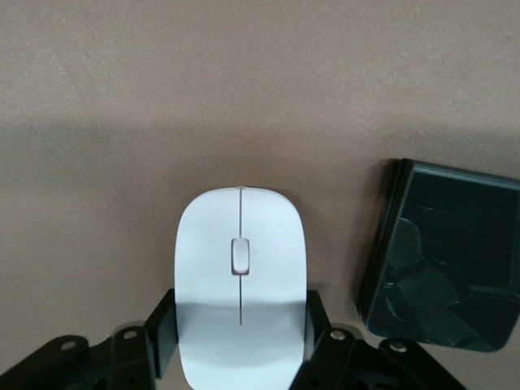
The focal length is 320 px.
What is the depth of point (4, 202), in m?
0.142
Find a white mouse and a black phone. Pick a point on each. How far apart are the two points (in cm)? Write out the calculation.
White mouse: pixel (240, 276), depth: about 13.8 cm
Black phone: pixel (443, 264), depth: about 14.0 cm
Gap across the image: about 9.0 cm
Depth gap = 14.0 - 13.8 = 0.2 cm
Straight-line distance = sqrt(gap across the image^2 + depth gap^2) = sqrt(9.0^2 + 0.2^2) = 9.0 cm
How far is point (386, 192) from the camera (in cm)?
14.3
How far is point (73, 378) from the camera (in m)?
0.101
